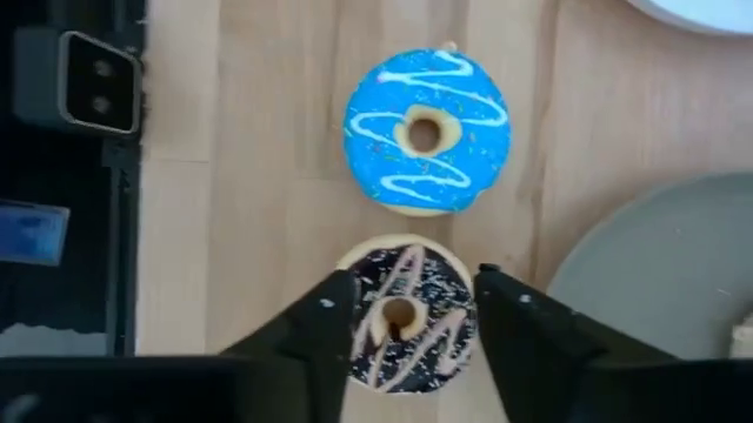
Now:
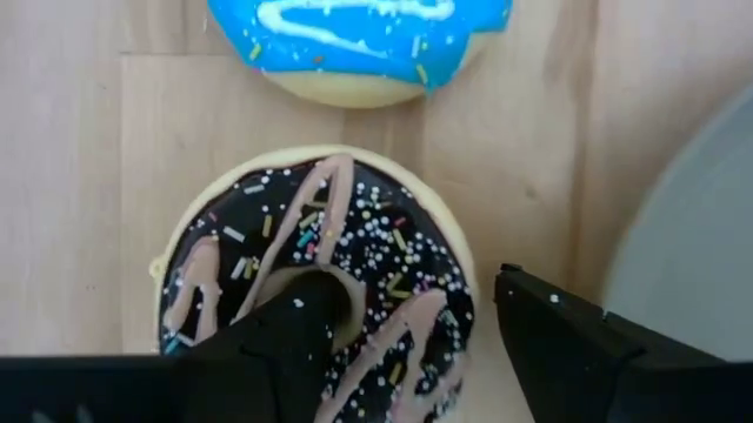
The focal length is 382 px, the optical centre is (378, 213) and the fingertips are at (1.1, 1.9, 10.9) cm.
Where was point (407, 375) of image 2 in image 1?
[446, 349]
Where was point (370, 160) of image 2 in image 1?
[430, 246]
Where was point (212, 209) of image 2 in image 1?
[356, 268]
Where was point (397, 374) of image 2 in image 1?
[441, 348]
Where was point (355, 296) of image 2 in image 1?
[421, 310]
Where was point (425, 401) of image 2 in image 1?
[454, 361]
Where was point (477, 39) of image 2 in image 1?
[481, 192]
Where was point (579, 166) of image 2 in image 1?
[535, 243]
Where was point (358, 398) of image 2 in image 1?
[423, 360]
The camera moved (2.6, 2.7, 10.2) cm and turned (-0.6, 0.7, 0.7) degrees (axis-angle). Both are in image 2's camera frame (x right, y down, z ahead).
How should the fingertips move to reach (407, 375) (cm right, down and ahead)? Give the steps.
Same point in image 1: (446, 349)
Lens distortion: small
With the camera's turn undone = (446, 349) rotated by (0.6, -0.7, -0.7) degrees = (443, 343)
Parallax in x = 443 - 407 = 36 px
Pixels from centre = 443 - 378 = 65 px
Depth = (focal length · move right - pixels from centre · move ahead) / parallax = (382 · 2.6 - 65 · 10.2) / 36 = (993.2 - 663) / 36 = 330.2 / 36 = 9.2 cm
Right of the camera = (x - centre x) · depth / focal length = (407 - 378) · 9.2 / 382 = 0.7 cm
Down from the camera = (y - centre y) · depth / focal length = (375 - 213) · 9.2 / 382 = 3.9 cm
From the fingertips = (right, down, depth) - fingertips = (0.7, 3.9, 9.2) - (1.1, 1.9, 10.9) = (-0.4, 2.0, -1.7) cm
Would closing now pinch that exact spot? maybe
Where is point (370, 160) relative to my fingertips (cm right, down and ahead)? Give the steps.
Same point in image 1: (430, 246)
Lens distortion: small
With the camera's turn undone = (430, 246) rotated by (0.6, -0.7, -0.7) degrees = (426, 241)
Parallax in y = 241 - 160 = 81 px
Pixels from centre = 241 - 213 = 28 px
Depth = (focal length · move down - pixels from centre · move ahead) / parallax = (382 · 2.7 - 28 · 10.2) / 81 = (1031.4 - 285.6) / 81 = 745.8 / 81 = 9.2 cm
Right of the camera = (x - centre x) · depth / focal length = (370 - 378) · 9.2 / 382 = -0.2 cm
Down from the camera = (y - centre y) · depth / focal length = (160 - 213) · 9.2 / 382 = -1.3 cm
From the fingertips = (right, down, depth) - fingertips = (-0.2, -1.3, 9.2) - (1.1, 1.9, 10.9) = (-1.3, -3.2, -1.7) cm
Would closing now pinch that exact spot? no
